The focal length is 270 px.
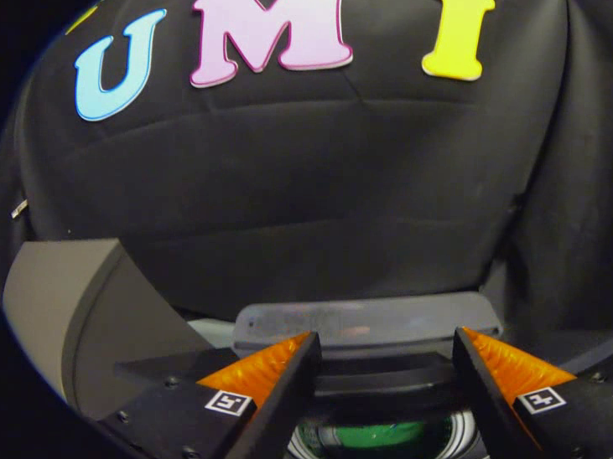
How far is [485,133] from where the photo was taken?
55.4 cm

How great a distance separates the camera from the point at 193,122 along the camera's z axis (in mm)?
587

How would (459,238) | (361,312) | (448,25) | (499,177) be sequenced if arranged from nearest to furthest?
(361,312) < (448,25) < (499,177) < (459,238)

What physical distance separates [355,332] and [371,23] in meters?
0.647

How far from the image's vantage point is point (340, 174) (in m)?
0.666

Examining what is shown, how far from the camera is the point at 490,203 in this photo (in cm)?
69.2

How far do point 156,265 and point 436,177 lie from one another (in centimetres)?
98.5

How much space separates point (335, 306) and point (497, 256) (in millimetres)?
829

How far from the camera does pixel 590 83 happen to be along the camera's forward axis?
0.961ft

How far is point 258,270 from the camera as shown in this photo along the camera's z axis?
0.890 m

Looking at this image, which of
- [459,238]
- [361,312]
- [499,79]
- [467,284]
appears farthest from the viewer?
[467,284]

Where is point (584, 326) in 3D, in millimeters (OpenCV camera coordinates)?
(760, 344, 430)

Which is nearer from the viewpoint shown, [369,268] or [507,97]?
[507,97]

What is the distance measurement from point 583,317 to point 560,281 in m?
0.155

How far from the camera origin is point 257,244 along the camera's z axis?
81.9 cm

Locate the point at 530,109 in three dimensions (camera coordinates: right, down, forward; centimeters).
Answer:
(55.8, -38.1, 47.8)

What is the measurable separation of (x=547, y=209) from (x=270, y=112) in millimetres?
818

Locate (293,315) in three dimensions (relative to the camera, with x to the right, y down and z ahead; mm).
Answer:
(-23, 126, 342)

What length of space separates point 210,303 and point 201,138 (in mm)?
721

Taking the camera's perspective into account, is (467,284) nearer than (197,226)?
No

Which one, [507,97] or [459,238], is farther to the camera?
[459,238]

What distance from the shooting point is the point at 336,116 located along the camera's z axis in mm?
571

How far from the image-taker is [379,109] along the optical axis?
0.551m
